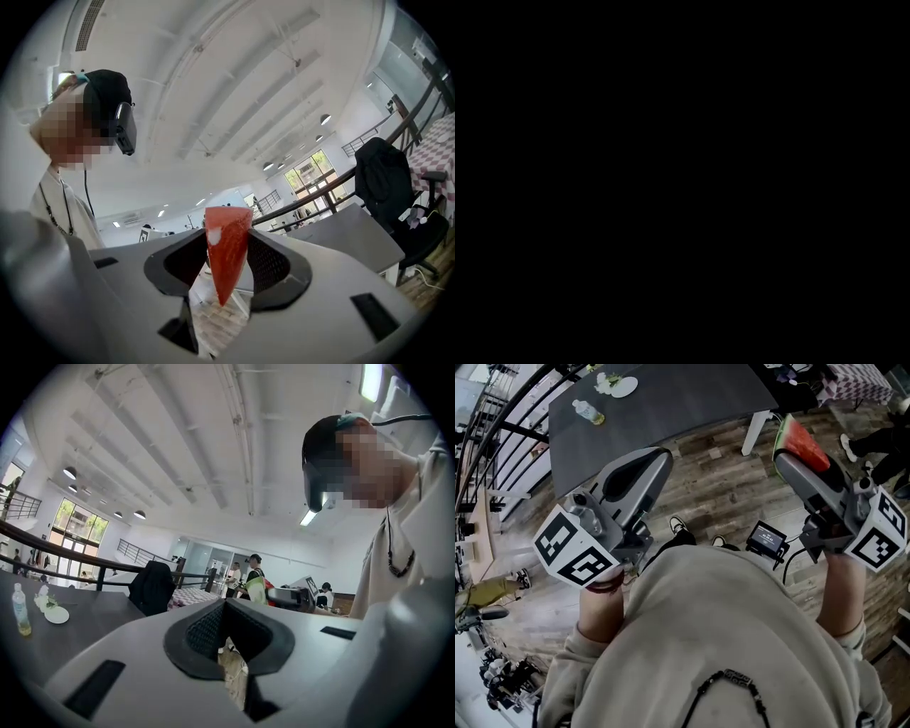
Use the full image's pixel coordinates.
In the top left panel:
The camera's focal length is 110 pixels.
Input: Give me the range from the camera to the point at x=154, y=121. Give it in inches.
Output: 72.2 in
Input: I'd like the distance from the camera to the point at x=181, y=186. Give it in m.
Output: 3.265 m
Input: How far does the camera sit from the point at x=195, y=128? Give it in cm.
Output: 292.8 cm
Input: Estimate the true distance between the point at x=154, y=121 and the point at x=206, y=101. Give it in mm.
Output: 1315 mm
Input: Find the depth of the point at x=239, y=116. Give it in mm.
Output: 3418 mm
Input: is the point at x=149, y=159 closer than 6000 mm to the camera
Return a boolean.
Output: True
